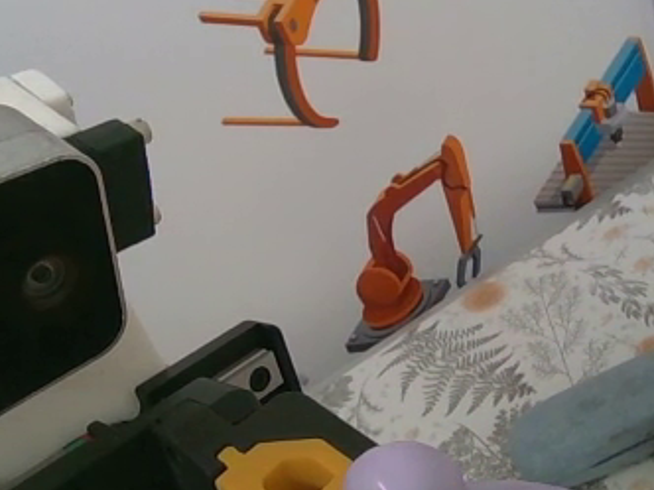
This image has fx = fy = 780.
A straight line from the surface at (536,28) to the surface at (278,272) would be 340 mm long.
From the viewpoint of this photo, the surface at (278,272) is 724 mm away.
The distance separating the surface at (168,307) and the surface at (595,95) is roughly 476 mm.
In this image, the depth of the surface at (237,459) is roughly 141 mm.
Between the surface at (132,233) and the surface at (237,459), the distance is 47 mm.
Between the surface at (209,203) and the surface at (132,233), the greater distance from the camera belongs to the surface at (209,203).
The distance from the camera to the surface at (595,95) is 786 mm.
